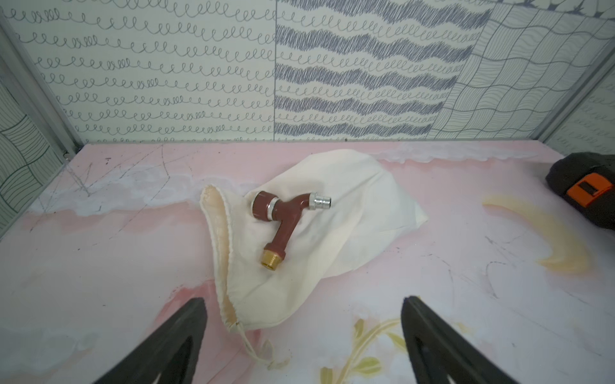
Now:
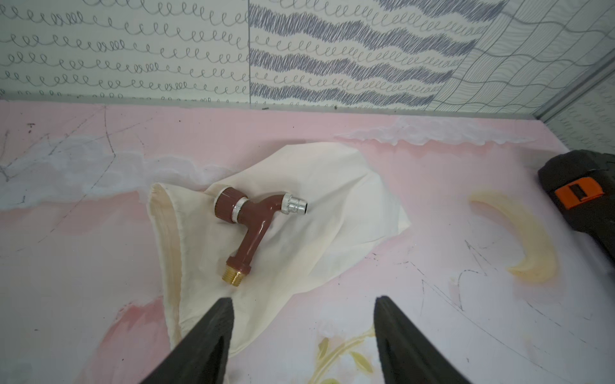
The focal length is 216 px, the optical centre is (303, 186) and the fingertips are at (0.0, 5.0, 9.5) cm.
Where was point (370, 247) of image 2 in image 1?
[392, 236]
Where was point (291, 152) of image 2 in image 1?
[314, 159]
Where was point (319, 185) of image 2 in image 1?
[340, 183]
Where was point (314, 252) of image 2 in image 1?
[340, 236]
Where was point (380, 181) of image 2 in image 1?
[393, 178]
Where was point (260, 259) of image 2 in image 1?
[293, 248]
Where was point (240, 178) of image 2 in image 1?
[271, 184]
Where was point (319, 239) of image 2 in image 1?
[344, 225]
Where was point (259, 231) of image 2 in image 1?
[290, 224]
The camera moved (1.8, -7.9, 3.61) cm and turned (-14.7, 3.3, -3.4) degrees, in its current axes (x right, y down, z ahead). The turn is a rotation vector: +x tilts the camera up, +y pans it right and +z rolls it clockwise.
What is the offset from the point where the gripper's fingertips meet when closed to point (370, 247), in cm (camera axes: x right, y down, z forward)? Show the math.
Same point in image 1: (392, 236)
Lens distortion: small
Corrected for the turn = (392, 236) rotated by (14.7, -3.3, 3.4) degrees = (374, 184)
Disparity in y = 184 - 247 = -63 px
Pixels from centre = 184 - 186 = -2 px
Depth = (focal length * move down - pixels from centre * move ahead) / disparity = (216 * (-7.9) - (-2) * 3.61) / (-63) = (-1706.4 - (-7.22)) / (-63) = -1699.18 / (-63) = 27.0 cm
Right of the camera ≈ 8.4 cm
Down from the camera ≈ 7.1 cm
From the fingertips = (right, down, depth) - fingertips = (8.4, 7.1, 27.0) - (0.0, 5.0, 9.5) = (8.4, 2.1, 17.5) cm
Would the fingertips close on that exact spot? no
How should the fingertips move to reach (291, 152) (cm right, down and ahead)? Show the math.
Same point in image 1: (314, 159)
Lens distortion: small
Corrected for the turn = (314, 159) rotated by (14.7, -3.3, 3.4) degrees = (305, 100)
Disparity in y = 100 - 152 = -52 px
Pixels from centre = 100 - 186 = -86 px
Depth = (focal length * move down - pixels from centre * move ahead) / disparity = (216 * (-7.9) - (-86) * 3.61) / (-52) = (-1706.4 - (-310.46)) / (-52) = -1395.94 / (-52) = 26.8 cm
Right of the camera ≈ -1.5 cm
Down from the camera ≈ -4.0 cm
From the fingertips = (right, down, depth) - fingertips = (-1.5, -4.0, 26.8) - (0.0, 5.0, 9.5) = (-1.5, -9.0, 17.3) cm
Would the fingertips close on that exact spot? no
